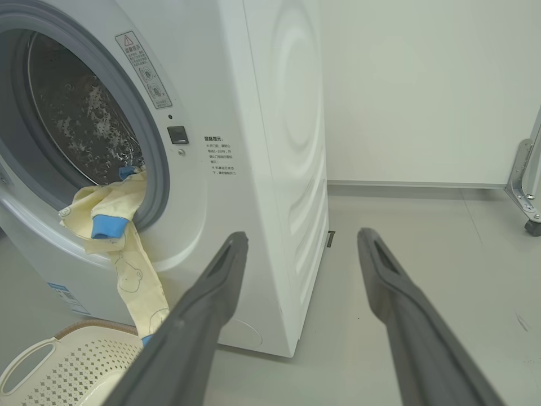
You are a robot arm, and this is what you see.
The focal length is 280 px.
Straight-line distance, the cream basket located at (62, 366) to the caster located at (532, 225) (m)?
1.129 m.
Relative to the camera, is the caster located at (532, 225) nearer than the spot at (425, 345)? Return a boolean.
False
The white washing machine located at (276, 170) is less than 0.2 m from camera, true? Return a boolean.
False
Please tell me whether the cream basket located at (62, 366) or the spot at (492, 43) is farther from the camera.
The spot at (492, 43).
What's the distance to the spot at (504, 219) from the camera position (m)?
0.747 m.
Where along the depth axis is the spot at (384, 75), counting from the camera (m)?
0.729 m.
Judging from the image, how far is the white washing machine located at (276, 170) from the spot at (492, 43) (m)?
0.698 m.
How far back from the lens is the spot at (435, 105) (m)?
0.730 m.
